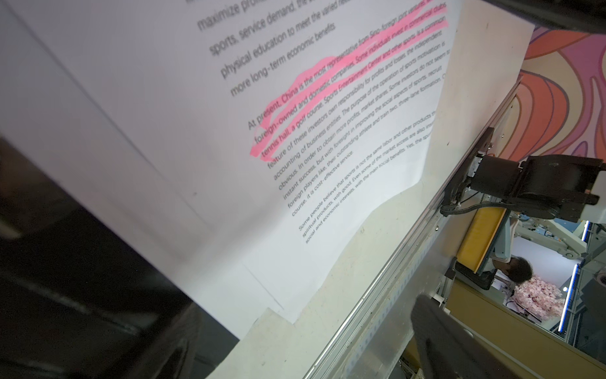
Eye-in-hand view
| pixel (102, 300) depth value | 72 mm |
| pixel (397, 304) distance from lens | 385 mm |
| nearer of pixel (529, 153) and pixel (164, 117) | pixel (164, 117) |
